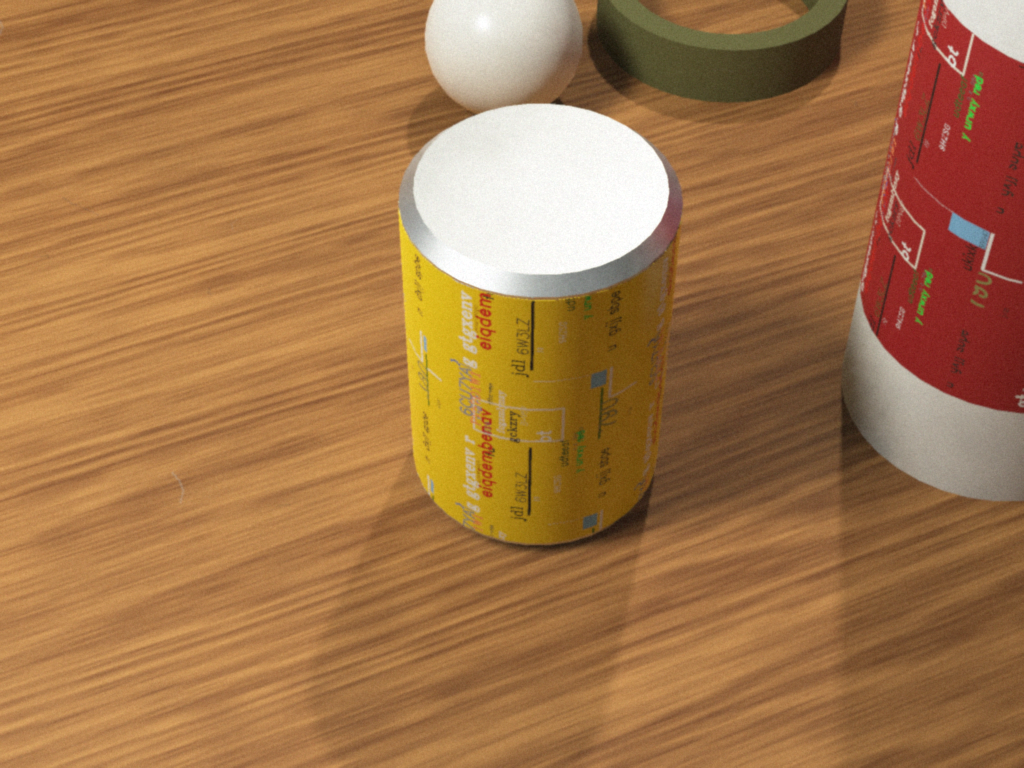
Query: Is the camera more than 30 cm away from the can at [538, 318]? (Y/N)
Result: Y.
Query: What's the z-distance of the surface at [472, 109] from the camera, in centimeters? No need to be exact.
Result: 62 cm.
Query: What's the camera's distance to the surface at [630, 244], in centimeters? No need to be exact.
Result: 43 cm.
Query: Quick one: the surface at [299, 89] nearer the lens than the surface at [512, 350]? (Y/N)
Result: N.
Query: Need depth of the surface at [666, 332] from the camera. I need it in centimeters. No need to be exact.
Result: 47 cm.
